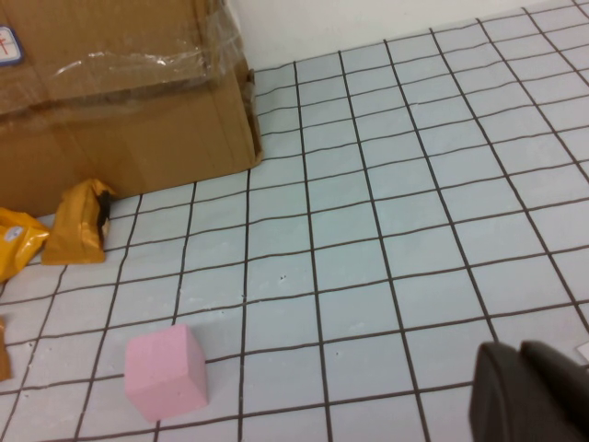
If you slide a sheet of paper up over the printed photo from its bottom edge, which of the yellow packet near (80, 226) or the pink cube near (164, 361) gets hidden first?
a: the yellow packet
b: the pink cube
b
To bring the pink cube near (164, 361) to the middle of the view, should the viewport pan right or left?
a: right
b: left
b
